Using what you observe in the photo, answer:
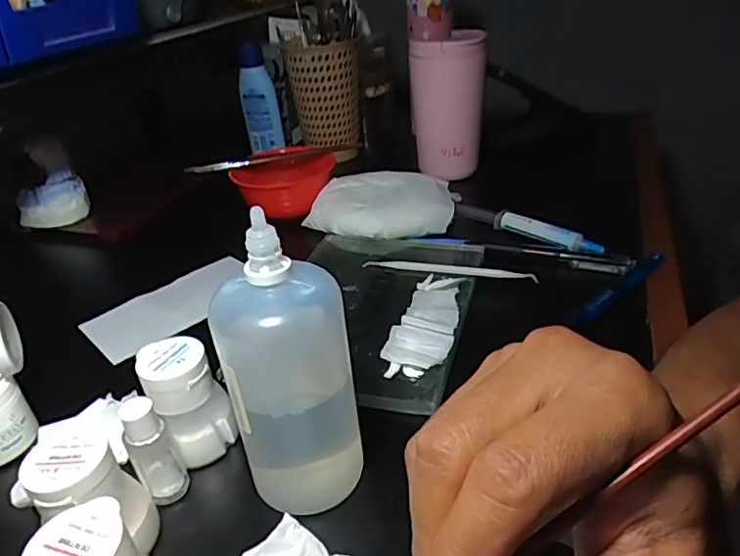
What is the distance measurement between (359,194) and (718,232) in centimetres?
83.9

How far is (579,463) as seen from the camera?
142mm

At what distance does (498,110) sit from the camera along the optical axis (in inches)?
31.56

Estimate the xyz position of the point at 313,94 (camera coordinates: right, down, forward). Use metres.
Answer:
(-0.066, -0.216, 0.656)

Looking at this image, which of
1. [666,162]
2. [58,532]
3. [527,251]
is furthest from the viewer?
[666,162]

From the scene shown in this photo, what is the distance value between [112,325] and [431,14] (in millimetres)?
495

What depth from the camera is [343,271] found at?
463 millimetres

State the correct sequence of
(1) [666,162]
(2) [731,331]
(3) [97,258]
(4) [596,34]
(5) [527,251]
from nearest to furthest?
(2) [731,331] < (5) [527,251] < (4) [596,34] < (3) [97,258] < (1) [666,162]

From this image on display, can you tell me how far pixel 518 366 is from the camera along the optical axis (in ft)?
0.563

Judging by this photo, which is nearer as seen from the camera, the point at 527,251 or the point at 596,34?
the point at 527,251

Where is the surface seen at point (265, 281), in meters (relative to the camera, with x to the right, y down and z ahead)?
(-0.044, 0.001, 0.233)

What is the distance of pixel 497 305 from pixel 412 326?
9.9 cm

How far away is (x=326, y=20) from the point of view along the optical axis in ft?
2.243

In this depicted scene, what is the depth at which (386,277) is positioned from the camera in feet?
1.488

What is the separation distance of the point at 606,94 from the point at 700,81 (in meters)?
0.196

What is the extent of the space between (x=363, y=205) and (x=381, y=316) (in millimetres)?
151

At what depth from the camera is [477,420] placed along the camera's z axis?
0.160 m

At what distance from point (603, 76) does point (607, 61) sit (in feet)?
0.130

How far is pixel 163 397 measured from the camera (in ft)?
0.974

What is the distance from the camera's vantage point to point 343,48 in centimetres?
61.7

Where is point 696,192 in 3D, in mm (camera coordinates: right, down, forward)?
(578, -152, 987)

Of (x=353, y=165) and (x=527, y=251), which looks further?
(x=353, y=165)

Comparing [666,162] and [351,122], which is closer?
[351,122]
